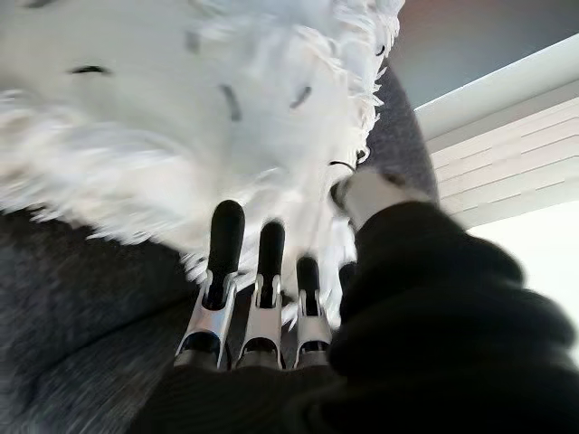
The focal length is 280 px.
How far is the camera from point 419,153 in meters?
0.568

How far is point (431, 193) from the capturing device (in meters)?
0.541

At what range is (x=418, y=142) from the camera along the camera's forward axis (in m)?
0.576

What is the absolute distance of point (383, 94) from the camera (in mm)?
601
